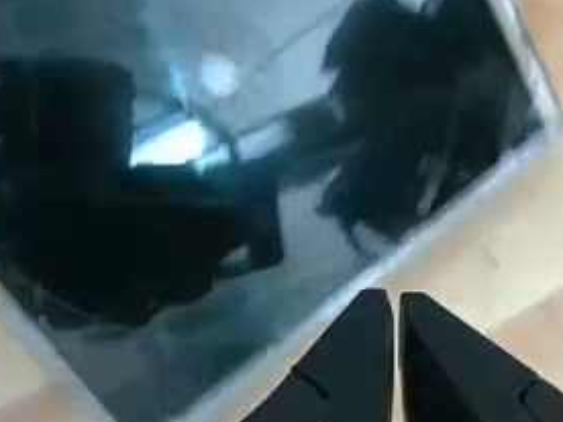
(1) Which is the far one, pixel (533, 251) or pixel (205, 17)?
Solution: pixel (533, 251)
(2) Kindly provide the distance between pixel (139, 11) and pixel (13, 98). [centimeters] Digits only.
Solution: 3.2
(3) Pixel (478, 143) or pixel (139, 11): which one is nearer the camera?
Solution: pixel (139, 11)
